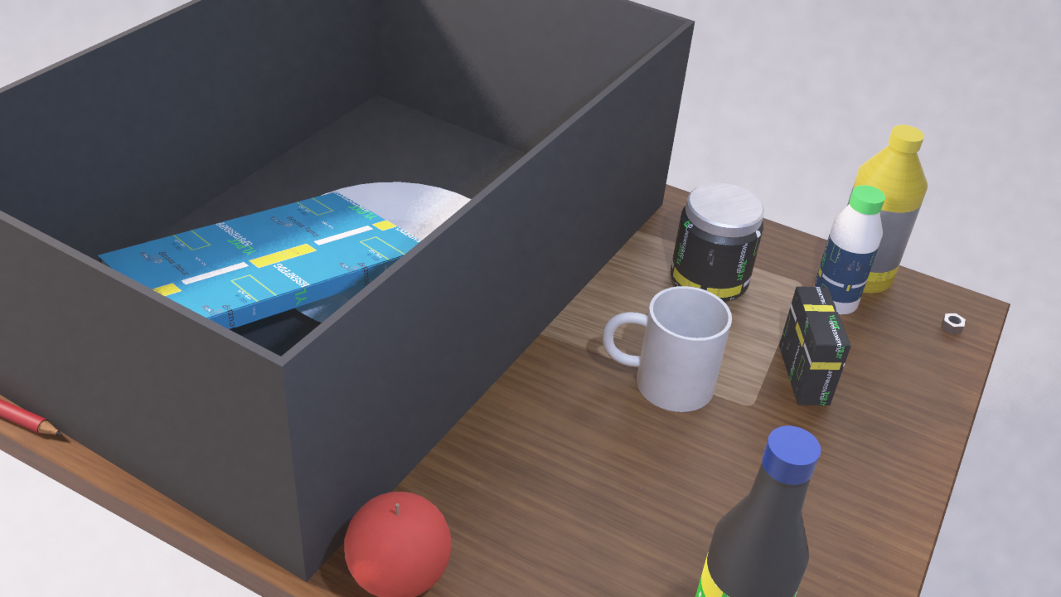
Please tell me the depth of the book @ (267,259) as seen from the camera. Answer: 97.6 centimetres
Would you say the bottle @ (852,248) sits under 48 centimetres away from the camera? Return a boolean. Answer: False
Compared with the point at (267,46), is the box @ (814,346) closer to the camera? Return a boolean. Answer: True
